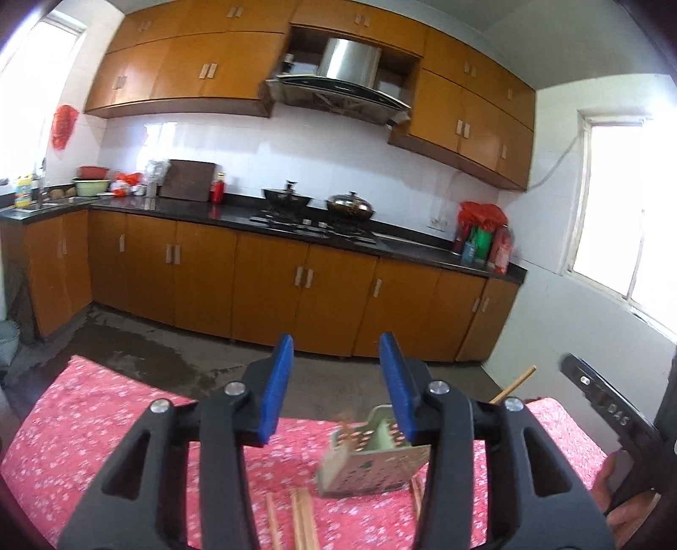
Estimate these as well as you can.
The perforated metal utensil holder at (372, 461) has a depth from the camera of 0.22 m.
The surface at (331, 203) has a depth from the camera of 1.55 m.
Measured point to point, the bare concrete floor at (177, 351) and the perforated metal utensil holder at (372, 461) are 1.49 m apart.
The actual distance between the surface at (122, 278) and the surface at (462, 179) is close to 2.68 m.
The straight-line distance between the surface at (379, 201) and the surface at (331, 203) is 0.52 m.
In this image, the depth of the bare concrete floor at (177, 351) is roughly 1.30 m.
